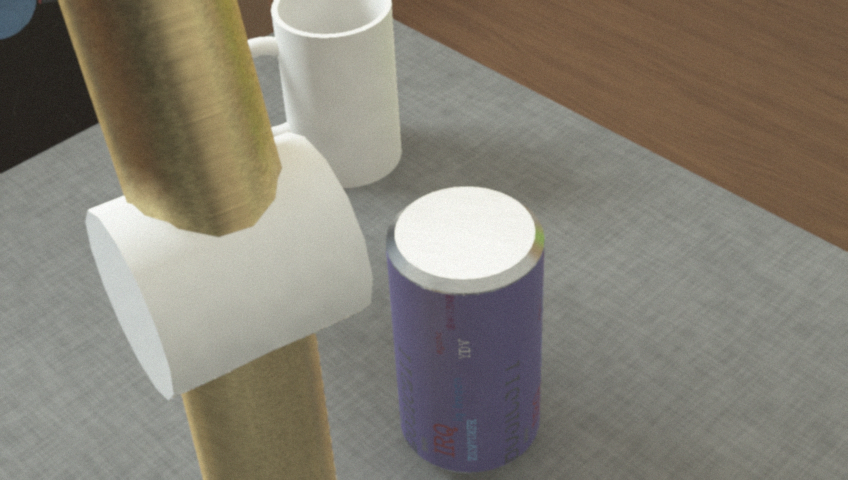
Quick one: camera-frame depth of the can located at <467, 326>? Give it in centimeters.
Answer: Approximately 50.9 centimetres.
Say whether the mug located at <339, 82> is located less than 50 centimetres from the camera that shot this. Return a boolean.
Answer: false
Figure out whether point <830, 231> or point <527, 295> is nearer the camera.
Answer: It looks like point <527, 295> is nearer.
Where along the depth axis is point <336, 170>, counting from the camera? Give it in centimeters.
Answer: Roughly 72.9 centimetres from the viewpoint.
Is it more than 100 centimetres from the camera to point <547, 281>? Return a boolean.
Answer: false
